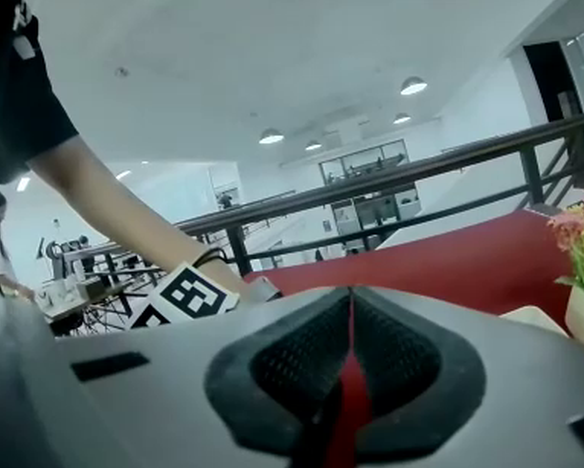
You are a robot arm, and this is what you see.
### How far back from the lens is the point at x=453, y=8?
That's 190.2 cm.

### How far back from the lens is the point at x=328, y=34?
That's 271.3 cm.

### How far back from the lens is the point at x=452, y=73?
That's 312.5 cm.

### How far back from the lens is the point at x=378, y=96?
That's 401.8 cm.

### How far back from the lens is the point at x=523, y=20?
That's 98.0 cm.

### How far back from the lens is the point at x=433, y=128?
That's 423.1 cm.

